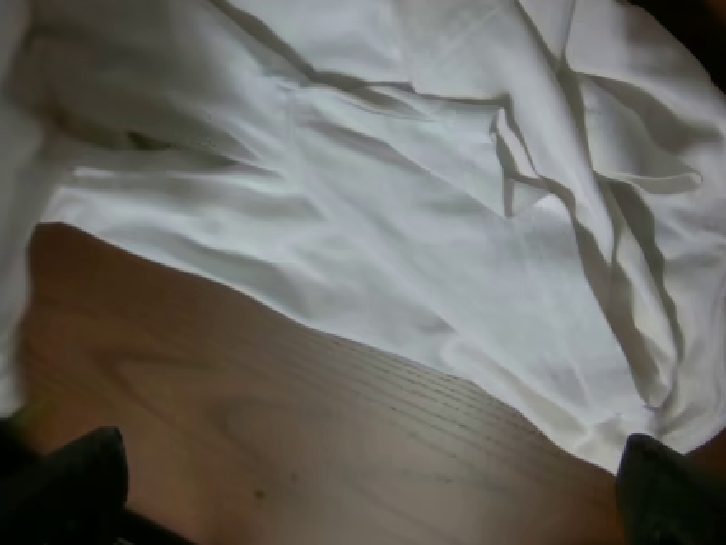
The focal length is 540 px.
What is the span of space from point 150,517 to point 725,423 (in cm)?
42.9

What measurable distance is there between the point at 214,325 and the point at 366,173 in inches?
6.25

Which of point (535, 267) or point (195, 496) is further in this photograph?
point (195, 496)

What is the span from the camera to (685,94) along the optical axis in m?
0.171

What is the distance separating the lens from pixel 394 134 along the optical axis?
0.692ft

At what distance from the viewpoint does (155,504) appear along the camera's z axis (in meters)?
0.440

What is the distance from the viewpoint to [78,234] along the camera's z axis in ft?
1.124

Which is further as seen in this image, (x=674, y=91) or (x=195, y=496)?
(x=195, y=496)

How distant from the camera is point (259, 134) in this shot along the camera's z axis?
0.239 meters

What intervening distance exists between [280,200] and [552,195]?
4.84 inches

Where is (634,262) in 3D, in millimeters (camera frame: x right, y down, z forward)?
(103, -4, 200)

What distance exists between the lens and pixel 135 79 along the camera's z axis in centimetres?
25.8

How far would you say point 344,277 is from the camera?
25.8 cm

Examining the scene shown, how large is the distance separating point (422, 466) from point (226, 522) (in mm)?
189

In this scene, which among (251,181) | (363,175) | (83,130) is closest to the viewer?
(363,175)

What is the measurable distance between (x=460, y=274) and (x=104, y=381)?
299mm

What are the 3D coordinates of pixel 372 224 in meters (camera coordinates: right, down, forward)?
(0.004, -0.021, 0.231)

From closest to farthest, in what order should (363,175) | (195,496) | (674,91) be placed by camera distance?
(674,91), (363,175), (195,496)

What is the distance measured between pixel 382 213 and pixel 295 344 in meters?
0.118

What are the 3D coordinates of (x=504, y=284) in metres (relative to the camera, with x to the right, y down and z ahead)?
(0.057, 0.005, 0.216)

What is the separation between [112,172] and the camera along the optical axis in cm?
27.6

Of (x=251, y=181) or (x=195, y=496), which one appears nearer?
(x=251, y=181)

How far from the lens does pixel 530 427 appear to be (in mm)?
273
